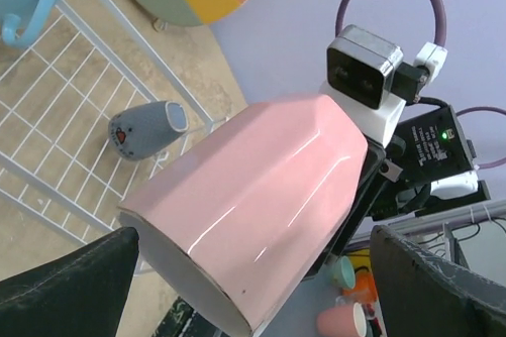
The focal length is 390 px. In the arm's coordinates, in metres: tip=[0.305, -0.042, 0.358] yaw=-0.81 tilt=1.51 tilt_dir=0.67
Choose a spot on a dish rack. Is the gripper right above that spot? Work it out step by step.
Dish rack: pixel (30, 111)
Spot straight below the gripper: (252, 235)
Gap right in the image ≈ 0.026 m, ignoring height (the point only appears left of the landing spot because of the viewpoint)
Gap up in the image ≈ 0.265 m
Image right, in the arm's axes = (cos(yaw), sin(yaw)) = (cos(-0.81), sin(-0.81)) = (0.689, -0.724)
Image up, in the arm's axes = (-sin(yaw), cos(yaw)) = (0.724, 0.689)
Move = gap right × image right + gap up × image up = 0.026 × (0.689, -0.724) + 0.265 × (0.724, 0.689) = (0.210, 0.164) m
Target = tip + move = (0.305, -0.042) + (0.210, 0.164) = (0.515, 0.122) m
Distance to move = √(0.210² + 0.164²) = 0.266 m
Lined up (within 0.02 m)? 0.266 ≥ 0.02, so no
